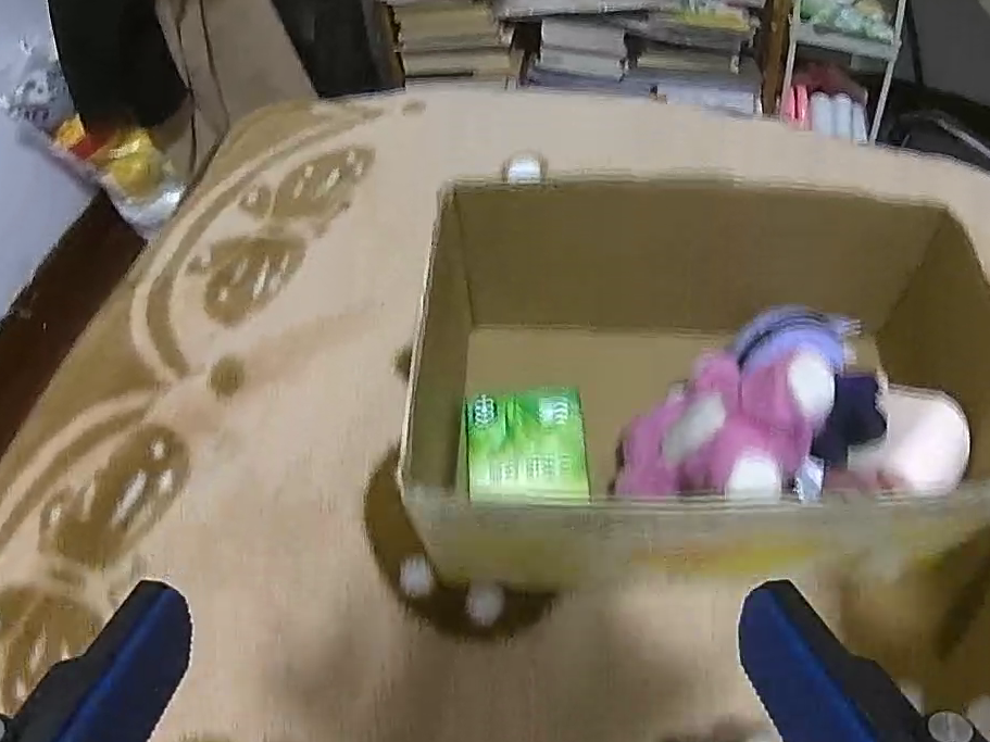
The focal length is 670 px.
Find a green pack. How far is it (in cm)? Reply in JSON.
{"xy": [526, 439], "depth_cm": 28.8}
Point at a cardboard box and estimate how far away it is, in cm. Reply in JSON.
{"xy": [592, 287], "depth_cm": 32.1}
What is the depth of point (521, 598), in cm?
29.1
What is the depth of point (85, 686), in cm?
7.4
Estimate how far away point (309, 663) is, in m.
0.281
